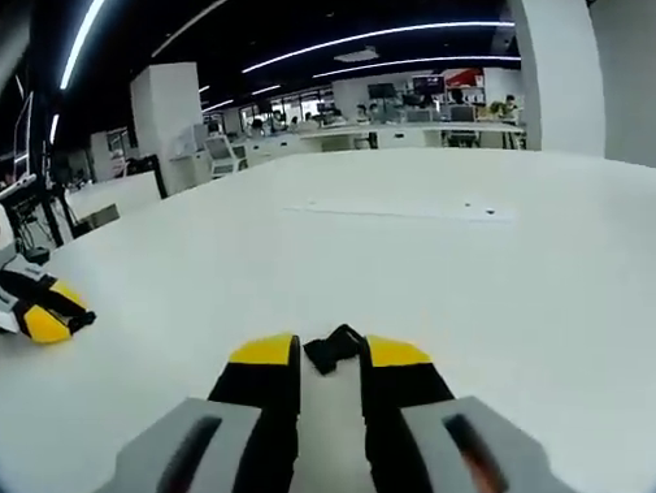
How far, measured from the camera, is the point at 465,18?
298.6 centimetres

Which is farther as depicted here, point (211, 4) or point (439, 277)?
point (211, 4)

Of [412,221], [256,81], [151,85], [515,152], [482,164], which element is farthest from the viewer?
[256,81]

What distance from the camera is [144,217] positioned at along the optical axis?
468mm

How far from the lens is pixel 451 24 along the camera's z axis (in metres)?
3.146

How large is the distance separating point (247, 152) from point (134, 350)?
3.240 metres

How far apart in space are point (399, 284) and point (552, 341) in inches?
4.47

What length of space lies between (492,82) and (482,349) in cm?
580.1

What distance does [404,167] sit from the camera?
0.536 meters

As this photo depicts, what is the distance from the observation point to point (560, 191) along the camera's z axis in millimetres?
298

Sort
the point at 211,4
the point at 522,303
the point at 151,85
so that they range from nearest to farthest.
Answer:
the point at 522,303
the point at 211,4
the point at 151,85

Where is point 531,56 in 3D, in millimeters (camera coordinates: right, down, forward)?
(2081, -1850, 1648)

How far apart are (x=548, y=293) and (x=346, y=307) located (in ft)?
0.467

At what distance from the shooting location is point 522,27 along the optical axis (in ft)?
5.209

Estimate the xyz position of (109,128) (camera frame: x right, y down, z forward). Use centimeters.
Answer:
(-437.1, -218.3, 371.4)

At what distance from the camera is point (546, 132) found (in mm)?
1896

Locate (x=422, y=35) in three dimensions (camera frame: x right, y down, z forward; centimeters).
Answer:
(176.3, -384.6, 369.4)

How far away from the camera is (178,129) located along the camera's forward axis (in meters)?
4.158

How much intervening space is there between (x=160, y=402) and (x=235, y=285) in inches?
4.67

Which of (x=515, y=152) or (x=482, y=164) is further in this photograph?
(x=515, y=152)

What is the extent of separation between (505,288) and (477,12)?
5.137 m

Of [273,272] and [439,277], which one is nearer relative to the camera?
[439,277]

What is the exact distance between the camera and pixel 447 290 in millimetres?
171
